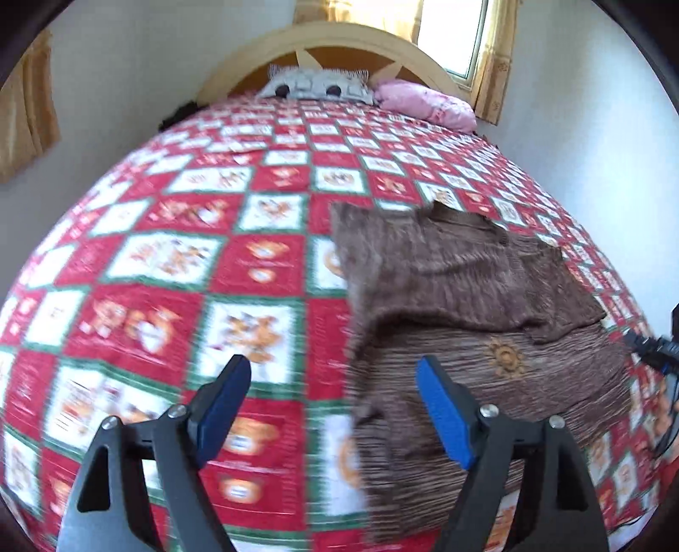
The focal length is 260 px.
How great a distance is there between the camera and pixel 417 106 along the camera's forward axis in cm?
106.3

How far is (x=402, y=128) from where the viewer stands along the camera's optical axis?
2.682 ft

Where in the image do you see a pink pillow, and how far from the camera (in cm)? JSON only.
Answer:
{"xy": [424, 102], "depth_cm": 105.2}

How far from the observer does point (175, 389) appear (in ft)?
0.533

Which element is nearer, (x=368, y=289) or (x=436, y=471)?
(x=436, y=471)

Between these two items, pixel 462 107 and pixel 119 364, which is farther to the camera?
pixel 462 107

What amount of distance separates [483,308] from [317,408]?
0.662 ft

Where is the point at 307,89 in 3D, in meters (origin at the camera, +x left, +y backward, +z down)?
(0.133, -1.066, -1.047)

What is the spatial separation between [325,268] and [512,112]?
2240mm

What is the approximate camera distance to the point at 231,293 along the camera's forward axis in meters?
0.234

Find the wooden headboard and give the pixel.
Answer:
(339, 46)

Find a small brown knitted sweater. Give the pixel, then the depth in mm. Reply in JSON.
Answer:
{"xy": [467, 322], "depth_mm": 229}

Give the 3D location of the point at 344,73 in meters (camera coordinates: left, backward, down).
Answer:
(-0.076, -1.184, -1.323)

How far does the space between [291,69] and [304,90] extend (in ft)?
0.888

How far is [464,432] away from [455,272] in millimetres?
249

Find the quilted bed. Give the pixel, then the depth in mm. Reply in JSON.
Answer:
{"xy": [178, 271], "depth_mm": 243}

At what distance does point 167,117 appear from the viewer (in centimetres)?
123.6

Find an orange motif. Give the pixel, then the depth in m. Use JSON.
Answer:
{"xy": [505, 356], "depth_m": 0.212}

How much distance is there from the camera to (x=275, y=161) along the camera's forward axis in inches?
17.23

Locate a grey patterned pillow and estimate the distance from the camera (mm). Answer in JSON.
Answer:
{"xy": [314, 85], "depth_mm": 1058}

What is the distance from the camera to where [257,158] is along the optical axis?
448mm

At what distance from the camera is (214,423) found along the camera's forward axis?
0.069 meters

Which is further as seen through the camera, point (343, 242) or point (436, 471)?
point (343, 242)
